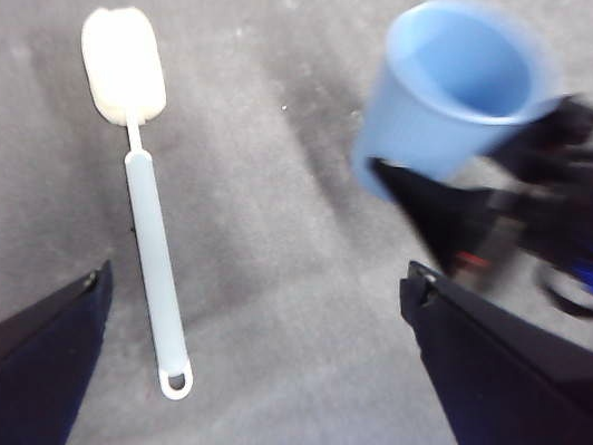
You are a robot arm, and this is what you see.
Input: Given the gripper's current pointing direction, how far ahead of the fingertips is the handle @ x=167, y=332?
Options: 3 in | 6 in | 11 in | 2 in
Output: 6 in
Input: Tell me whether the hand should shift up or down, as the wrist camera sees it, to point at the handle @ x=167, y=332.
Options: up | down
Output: down
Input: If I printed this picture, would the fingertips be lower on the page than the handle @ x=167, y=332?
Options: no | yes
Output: no
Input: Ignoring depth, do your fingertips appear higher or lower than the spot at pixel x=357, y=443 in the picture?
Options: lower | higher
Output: higher
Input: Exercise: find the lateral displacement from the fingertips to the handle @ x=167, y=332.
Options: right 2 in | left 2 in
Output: left 2 in
